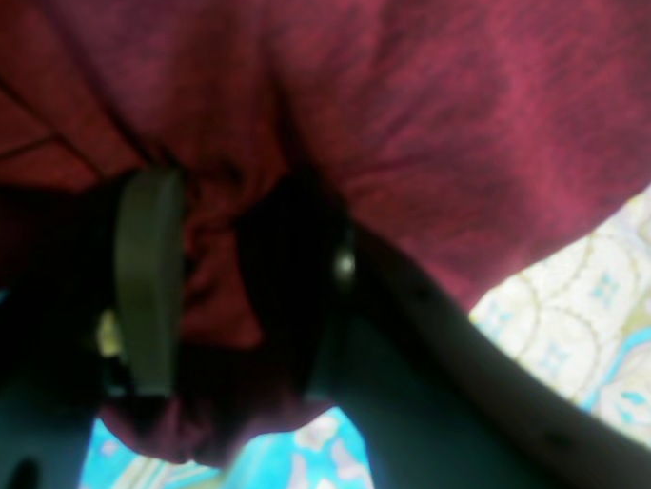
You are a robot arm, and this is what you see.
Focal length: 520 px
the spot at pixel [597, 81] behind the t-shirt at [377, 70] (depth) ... 27 millimetres
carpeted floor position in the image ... Can't see any carpeted floor
